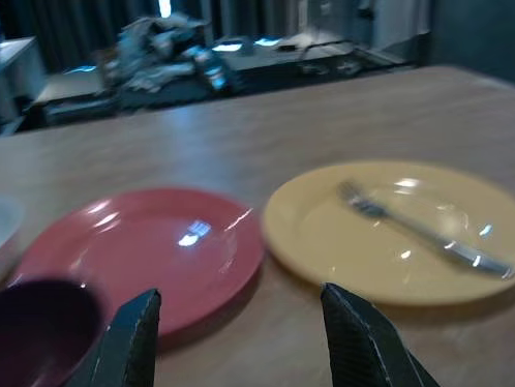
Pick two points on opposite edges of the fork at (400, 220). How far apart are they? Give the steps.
Physical size ≈ 15.2 cm
Endpoints: (338, 188), (509, 277)
Apparent size = √((509 - 338)² + (277 - 188)²) = 193 px
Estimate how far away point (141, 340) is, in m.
0.09
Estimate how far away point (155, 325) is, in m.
0.10
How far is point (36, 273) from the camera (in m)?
0.33
